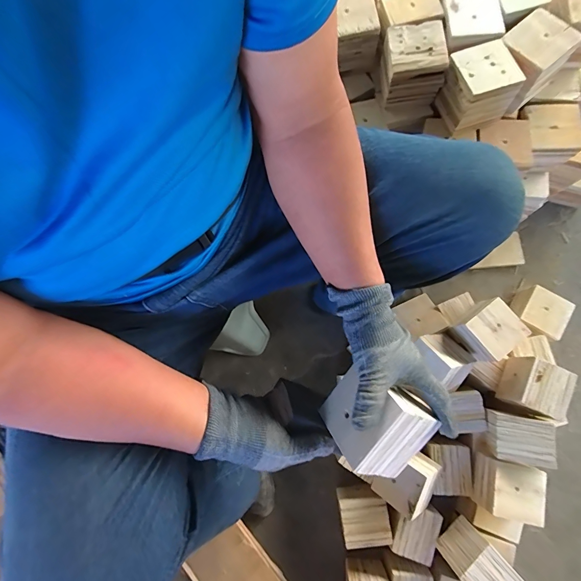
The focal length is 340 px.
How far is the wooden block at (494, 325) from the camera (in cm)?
69.2
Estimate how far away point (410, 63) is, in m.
0.565
